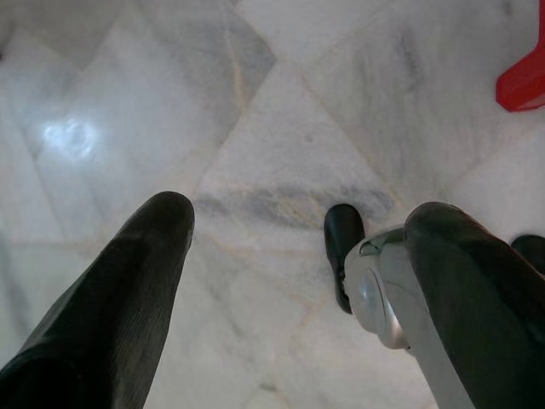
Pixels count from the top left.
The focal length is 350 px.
Q1. The surface at (217, 25) from the surface at (220, 27), distance? Tell me briefly.
A1. 0.7 centimetres

Q2. Where along the depth axis is the surface at (127, 143), counting from the camera? Tell me briefly.
A2. 67.2 centimetres.

Q3. From the camera's point of view, is the surface at (31, 121) more than 90 centimetres away?
A3. No

Q4. As seen in the photo, which lies farther from the camera: the surface at (371, 92) or the surface at (428, 233)? Answer in a sentence.
A4. The surface at (371, 92) is farther.

Q5. Estimate the distance from the camera to the surface at (220, 27). Answer in a sentence.
A5. Its depth is about 63.7 centimetres.

